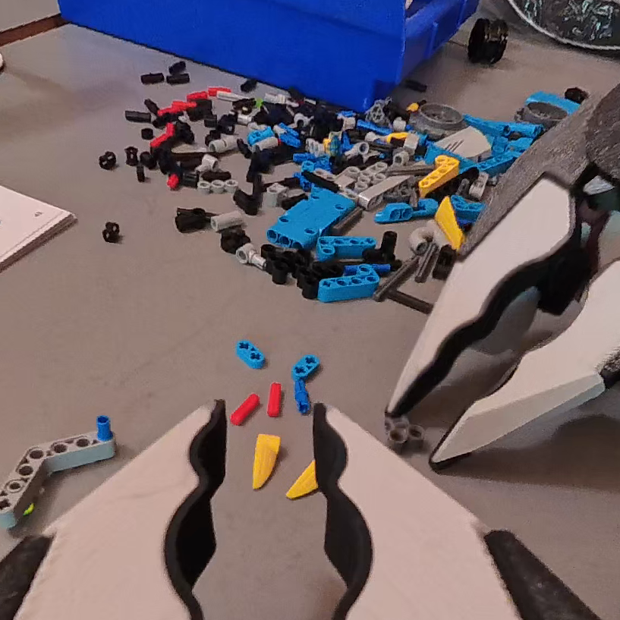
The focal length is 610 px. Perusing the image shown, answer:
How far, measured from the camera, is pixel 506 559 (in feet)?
0.275

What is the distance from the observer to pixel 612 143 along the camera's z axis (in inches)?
9.36

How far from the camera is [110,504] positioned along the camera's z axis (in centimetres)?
9.3

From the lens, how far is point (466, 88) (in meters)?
0.550

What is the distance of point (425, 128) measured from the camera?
458 millimetres

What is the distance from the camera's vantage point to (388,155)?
0.431 meters
